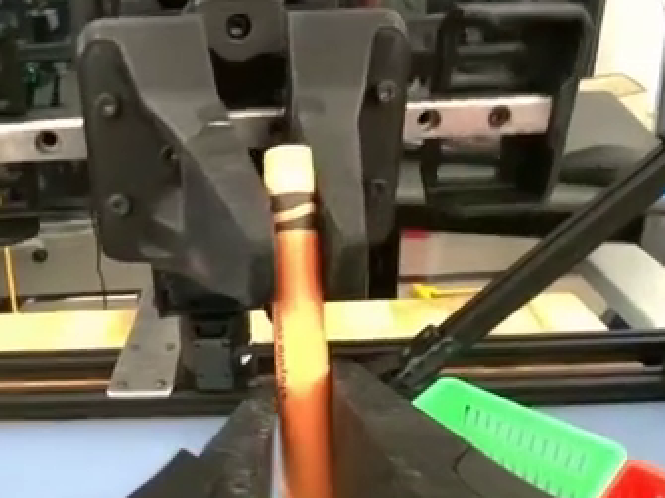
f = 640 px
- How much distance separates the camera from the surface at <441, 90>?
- 191 millimeters
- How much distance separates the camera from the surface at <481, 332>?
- 480 millimeters
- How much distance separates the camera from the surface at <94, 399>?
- 465 millimeters
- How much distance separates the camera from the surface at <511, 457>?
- 416 millimeters
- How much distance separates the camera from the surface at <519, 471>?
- 413 millimeters
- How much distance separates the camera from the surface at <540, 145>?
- 199 millimeters
